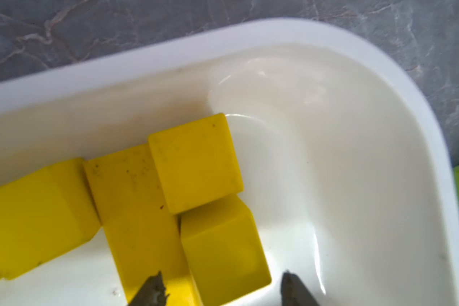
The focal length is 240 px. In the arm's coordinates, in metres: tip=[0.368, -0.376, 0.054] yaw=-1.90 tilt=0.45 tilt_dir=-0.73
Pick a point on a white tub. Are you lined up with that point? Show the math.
White tub: pixel (311, 183)
Where the gripper would land: (216, 289)
Gap right in the image ≈ 0.059 m
Gap up in the image ≈ 0.033 m
Image right, in the arm's axes = (cos(yaw), sin(yaw)) = (cos(-1.90), sin(-1.90)) = (-0.323, -0.946)
Image up, in the arm's axes = (-sin(yaw), cos(yaw)) = (0.946, -0.323)
Move = gap right × image right + gap up × image up = 0.059 × (-0.323, -0.946) + 0.033 × (0.946, -0.323) = (0.012, -0.066) m
Goal = tip + move = (0.368, -0.376) + (0.012, -0.066) = (0.380, -0.442) m
Distance to move = √(0.012² + (-0.066)²) = 0.067 m
Lined up (within 0.02 m)? 0.067 ≥ 0.02, so no
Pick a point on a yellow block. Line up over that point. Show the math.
Yellow block: pixel (193, 150)
Where the gripper would land: (216, 289)
Gap right in the image ≈ -0.008 m
Gap up in the image ≈ 0.051 m
Image right, in the arm's axes = (cos(yaw), sin(yaw)) = (cos(-1.90), sin(-1.90)) = (-0.323, -0.946)
Image up, in the arm's axes = (-sin(yaw), cos(yaw)) = (0.946, -0.323)
Move = gap right × image right + gap up × image up = -0.008 × (-0.323, -0.946) + 0.051 × (0.946, -0.323) = (0.051, -0.009) m
Goal = tip + move = (0.368, -0.376) + (0.051, -0.009) = (0.419, -0.385) m
Distance to move = √(0.051² + (-0.009)²) = 0.052 m
Lined up before moving (within 0.02 m)? 0.052 ≥ 0.02, so no
